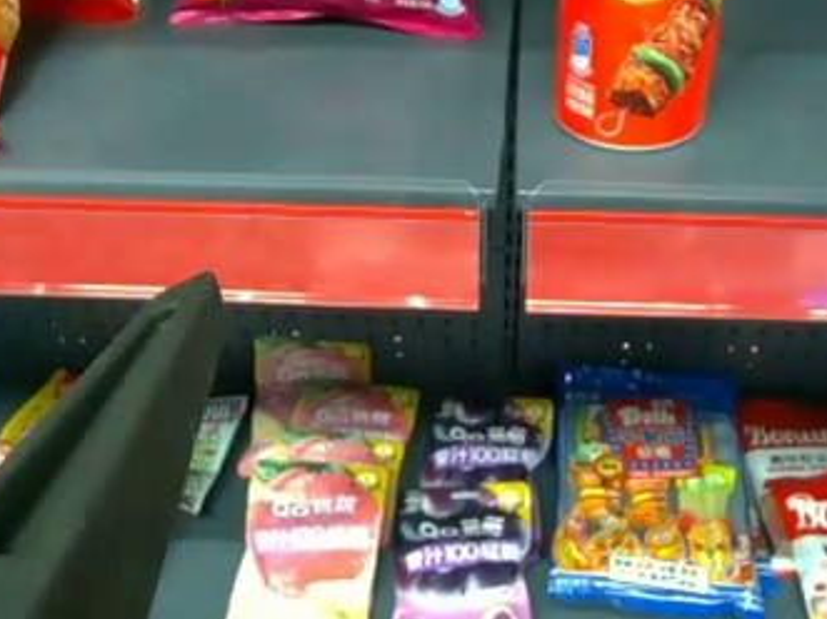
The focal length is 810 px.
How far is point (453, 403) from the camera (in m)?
0.75
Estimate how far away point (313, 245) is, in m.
0.31
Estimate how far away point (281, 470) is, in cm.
66.9
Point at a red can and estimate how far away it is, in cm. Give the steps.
Location: (648, 6)
Edges: (561, 8), (721, 17)
Span in the image = √((721 - 561)² + (17 - 8)²) = 160 px
True span ≈ 6.2 cm
Distance from the camera = focal length · true span / span in the image = 810 · 6.2 / 160 = 31.4 cm
